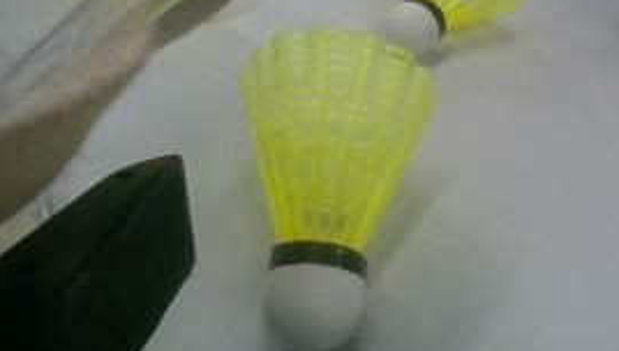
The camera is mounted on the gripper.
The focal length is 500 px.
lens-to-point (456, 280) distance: 0.159 m
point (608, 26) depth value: 0.287 m
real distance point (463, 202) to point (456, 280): 0.034 m
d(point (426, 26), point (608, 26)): 0.150 m
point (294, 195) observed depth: 0.138 m
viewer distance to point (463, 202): 0.181 m
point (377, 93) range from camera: 0.139 m
